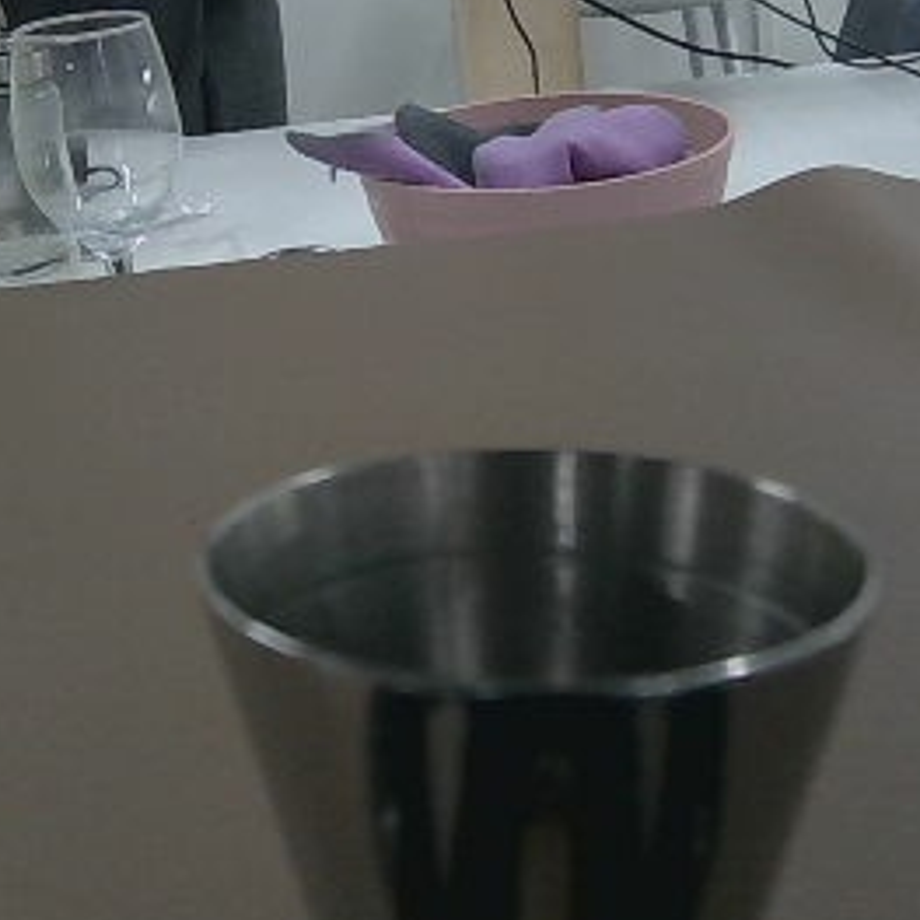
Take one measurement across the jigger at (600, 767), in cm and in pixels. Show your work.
Physical size ~ 5.9 cm
Edge pixels: (264, 767), (809, 767)
Size in pixels = 809 - 264 = 545 px
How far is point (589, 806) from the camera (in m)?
0.158
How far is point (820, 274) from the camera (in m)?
0.591
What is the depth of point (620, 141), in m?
0.804
